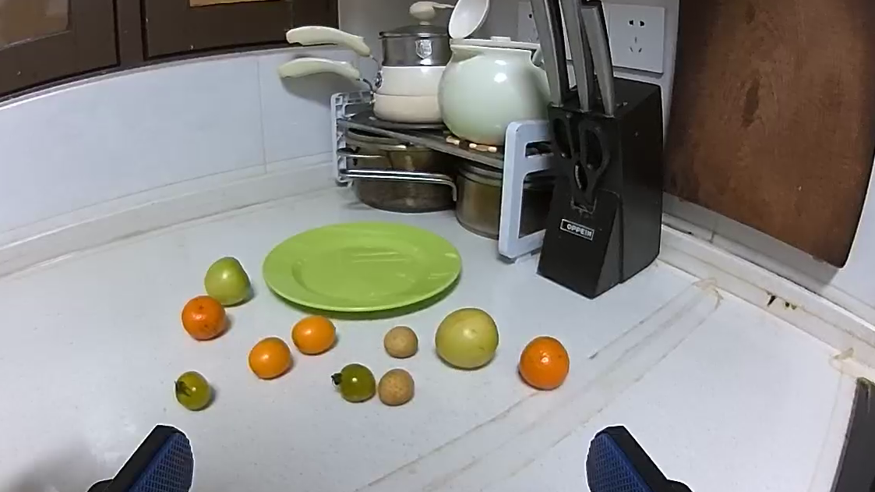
Q1. To land on the wooden board seen at column 766, row 71, should the green plate seen at column 359, row 264 move up or down on screen?
A1. Up.

Q2. The wooden board seen at column 766, row 71 is fixed in place; which horizontal direction should the big yellow-green fruit seen at column 467, row 338 be shifted to reach it?
A2. Right.

Q3. Toward the wooden board seen at column 766, row 71: must the green plate seen at column 359, row 264 shift left or right in the frame?
A3. Right.

Q4. With the wooden board seen at column 766, row 71 as the goal, is the required motion of the dull tan ball-shaped fruit seen at column 398, row 341 to the left or to the right in the image?
A4. Right.

Q5. right or left: where does the knife block seen at column 598, row 243 have to go to get to the green plate seen at column 359, row 264?
A5. Left.

Q6. Quick one: in the image, is the wooden board seen at column 766, row 71 down or up from the big yellow-green fruit seen at column 467, row 338?
A6. Up.

Q7. Can you tell me if the big yellow-green fruit seen at column 467, row 338 is too wide for a gripper that opens to 3 inches? Answer yes or no.
A7. No.

